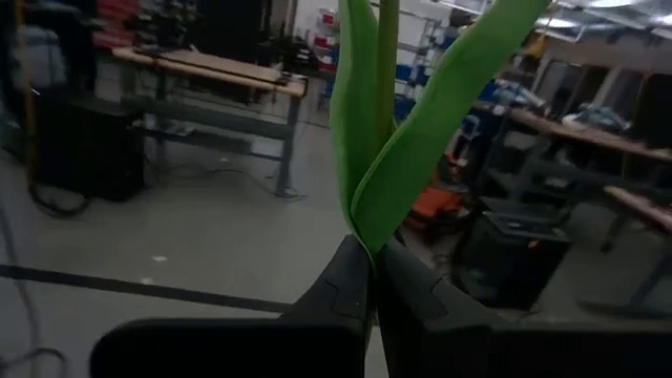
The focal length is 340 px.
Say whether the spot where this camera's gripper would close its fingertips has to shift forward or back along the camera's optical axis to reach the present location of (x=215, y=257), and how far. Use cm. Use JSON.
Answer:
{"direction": "forward", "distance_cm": 178.1}

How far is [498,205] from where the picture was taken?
7.012 ft

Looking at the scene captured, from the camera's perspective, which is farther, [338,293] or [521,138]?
[521,138]

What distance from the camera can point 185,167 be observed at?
2.751 m

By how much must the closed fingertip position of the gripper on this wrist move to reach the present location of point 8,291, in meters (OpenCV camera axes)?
(-1.389, 0.403, 1.303)

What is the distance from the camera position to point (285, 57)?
2.773 m

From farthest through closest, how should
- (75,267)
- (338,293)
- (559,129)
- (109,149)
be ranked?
1. (559,129)
2. (109,149)
3. (75,267)
4. (338,293)

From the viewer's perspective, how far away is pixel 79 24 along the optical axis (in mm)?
2466

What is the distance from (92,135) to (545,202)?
11.892 ft

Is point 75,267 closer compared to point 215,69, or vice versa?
point 75,267

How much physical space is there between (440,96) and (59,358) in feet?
5.448

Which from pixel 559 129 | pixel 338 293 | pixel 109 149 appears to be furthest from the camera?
pixel 559 129

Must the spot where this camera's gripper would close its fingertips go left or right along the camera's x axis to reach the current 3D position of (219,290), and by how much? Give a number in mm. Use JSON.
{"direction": "left", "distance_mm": 600}

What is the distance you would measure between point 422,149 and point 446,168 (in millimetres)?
2576

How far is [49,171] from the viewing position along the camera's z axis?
2075 mm

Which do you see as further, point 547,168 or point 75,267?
point 547,168

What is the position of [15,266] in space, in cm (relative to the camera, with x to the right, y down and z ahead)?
(-146.1, 34.2, 152.4)

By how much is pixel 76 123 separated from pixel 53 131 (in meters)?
0.154

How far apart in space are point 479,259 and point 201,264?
1589mm

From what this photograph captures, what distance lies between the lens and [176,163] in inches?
109.69

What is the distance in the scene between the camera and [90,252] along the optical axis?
170.7 centimetres

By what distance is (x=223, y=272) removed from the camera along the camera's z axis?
1.802 m

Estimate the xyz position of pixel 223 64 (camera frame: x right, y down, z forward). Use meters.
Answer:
(-0.846, -0.920, 2.481)

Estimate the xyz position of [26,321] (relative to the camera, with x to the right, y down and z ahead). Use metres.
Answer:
(-1.213, 0.511, 1.313)

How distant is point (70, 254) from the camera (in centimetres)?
166.3

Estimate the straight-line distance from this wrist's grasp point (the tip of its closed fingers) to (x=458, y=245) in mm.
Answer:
2371

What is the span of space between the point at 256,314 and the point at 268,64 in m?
1.975
